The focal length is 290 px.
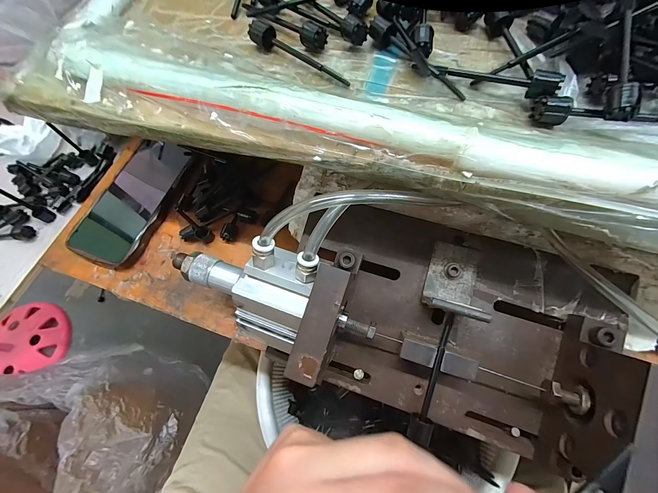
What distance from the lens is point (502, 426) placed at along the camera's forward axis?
0.215 metres

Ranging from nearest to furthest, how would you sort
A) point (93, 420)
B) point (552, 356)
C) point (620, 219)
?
point (620, 219) → point (552, 356) → point (93, 420)

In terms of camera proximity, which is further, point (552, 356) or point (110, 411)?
point (110, 411)

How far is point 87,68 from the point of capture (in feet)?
0.684

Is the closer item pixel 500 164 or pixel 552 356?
pixel 500 164

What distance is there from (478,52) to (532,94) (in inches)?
2.33

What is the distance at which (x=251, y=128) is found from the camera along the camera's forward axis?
185 mm

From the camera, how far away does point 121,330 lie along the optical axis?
102.1 cm

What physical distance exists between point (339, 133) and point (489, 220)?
154mm

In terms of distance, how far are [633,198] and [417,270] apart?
0.128 m

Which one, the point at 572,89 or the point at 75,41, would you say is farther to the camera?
the point at 75,41

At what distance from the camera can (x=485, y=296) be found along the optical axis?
8.82 inches

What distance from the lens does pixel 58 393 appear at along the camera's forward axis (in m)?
0.520

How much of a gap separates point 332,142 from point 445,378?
19.1 cm

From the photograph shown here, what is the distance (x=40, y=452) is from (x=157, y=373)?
9.70 inches

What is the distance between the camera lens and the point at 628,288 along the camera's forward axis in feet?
0.686

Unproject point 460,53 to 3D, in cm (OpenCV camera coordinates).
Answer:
(9.3, -13.7, 20.7)

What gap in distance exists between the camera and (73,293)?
1054mm

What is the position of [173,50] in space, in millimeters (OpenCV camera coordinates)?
(-115, -146, 217)

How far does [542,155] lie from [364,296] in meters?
0.148

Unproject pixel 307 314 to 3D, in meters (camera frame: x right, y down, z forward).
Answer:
(-0.013, 0.041, 0.174)

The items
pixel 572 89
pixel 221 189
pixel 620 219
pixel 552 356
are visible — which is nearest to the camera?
pixel 620 219

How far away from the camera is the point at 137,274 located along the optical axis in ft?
0.995
